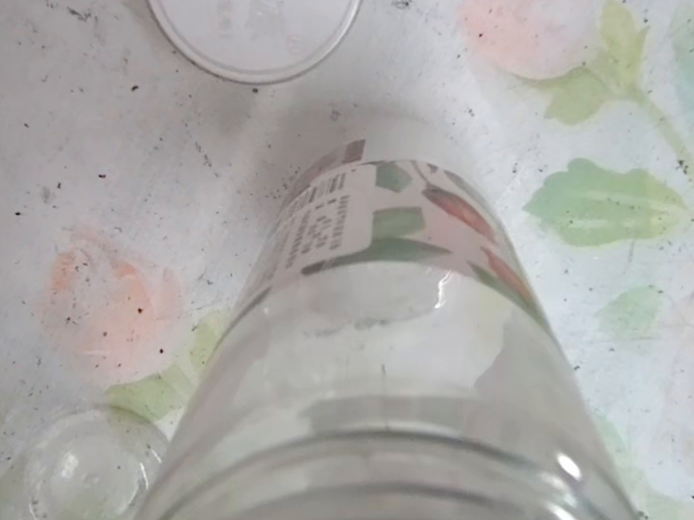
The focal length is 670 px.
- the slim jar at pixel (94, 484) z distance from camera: 9.6 inches.
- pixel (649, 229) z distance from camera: 8.9 inches.
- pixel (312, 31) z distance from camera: 7.6 inches.
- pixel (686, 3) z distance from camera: 8.1 inches.
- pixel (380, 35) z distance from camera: 8.2 inches.
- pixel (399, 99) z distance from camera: 8.4 inches.
